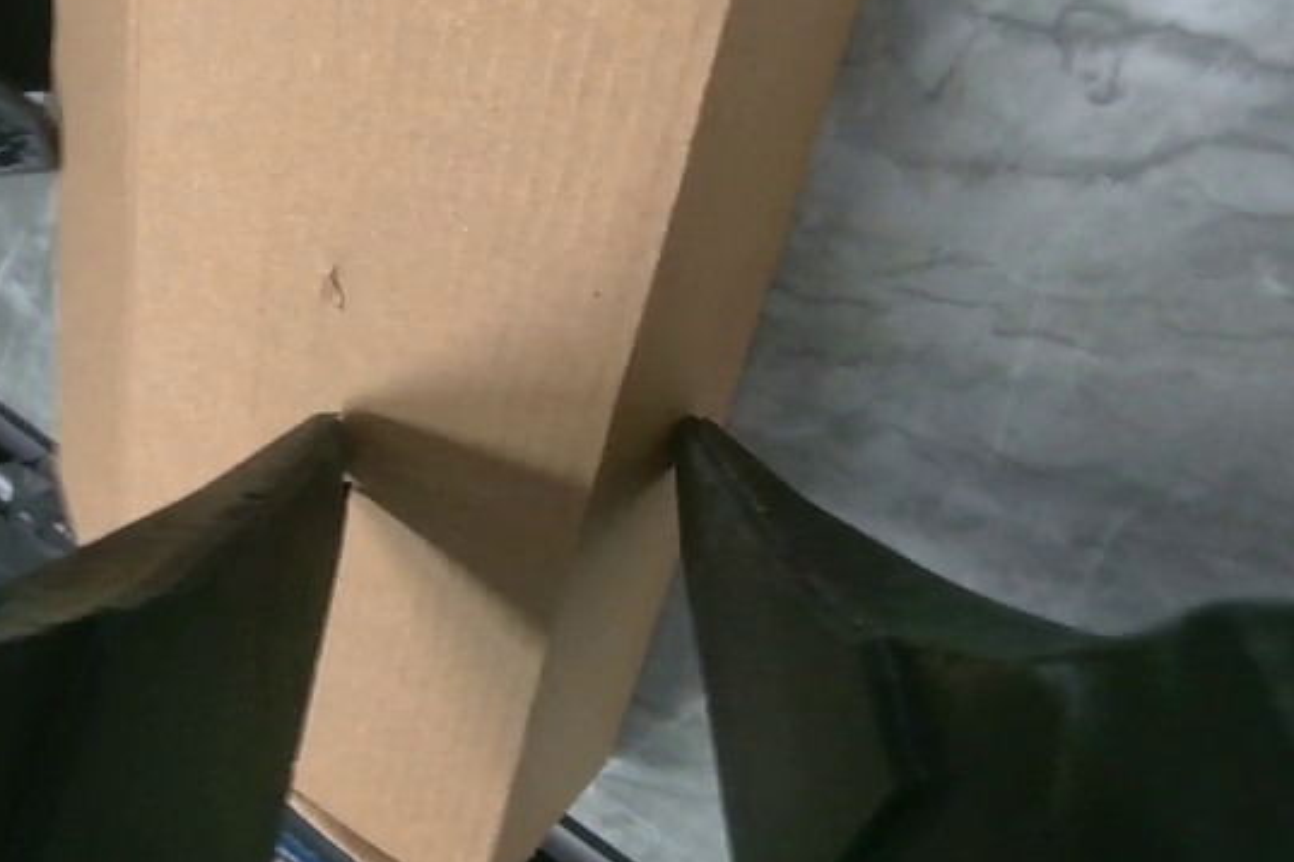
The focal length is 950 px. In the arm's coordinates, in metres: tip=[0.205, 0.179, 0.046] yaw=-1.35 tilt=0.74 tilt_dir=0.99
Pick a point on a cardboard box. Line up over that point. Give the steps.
Cardboard box: at (442, 99)
Spot straight below the gripper: (509, 439)
Error right in the picture ≈ 0.000 m
Error up in the picture ≈ 0.054 m
Picture right, in the arm's axes = (cos(yaw), sin(yaw)) = (cos(-1.35), sin(-1.35)) = (0.219, -0.976)
Picture up, in the arm's axes = (-sin(yaw), cos(yaw)) = (0.976, 0.219)
Move = error right * picture right + error up * picture up = 0.000 * (0.219, -0.976) + 0.054 * (0.976, 0.219) = (0.053, 0.012) m
Target = tip + move = (0.205, 0.179) + (0.053, 0.012) = (0.258, 0.191) m
Length of the move = sqrt(0.053^2 + 0.012^2) = 0.054 m
Already lined up (within 0.02 m)? 0.054 >= 0.02, so no
